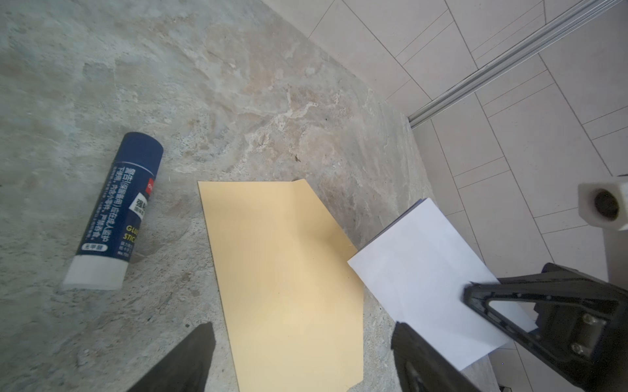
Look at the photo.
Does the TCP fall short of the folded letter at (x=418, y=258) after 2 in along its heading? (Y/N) Y
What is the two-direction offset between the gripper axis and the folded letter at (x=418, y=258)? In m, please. Move the gripper 0.099 m right and 0.031 m down.
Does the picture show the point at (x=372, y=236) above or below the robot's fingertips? The point at (x=372, y=236) appears above the robot's fingertips in the picture.
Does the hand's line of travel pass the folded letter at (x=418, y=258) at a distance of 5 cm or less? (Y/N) N
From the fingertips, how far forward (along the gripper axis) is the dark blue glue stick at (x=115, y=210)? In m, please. The dark blue glue stick at (x=115, y=210): 0.057 m.
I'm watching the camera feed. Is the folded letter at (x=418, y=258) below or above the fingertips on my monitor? The folded letter at (x=418, y=258) appears above the fingertips in the picture.
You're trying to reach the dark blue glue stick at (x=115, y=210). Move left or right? Looks like left.
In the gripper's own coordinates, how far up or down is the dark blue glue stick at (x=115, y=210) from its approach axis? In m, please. Move 0.028 m up.
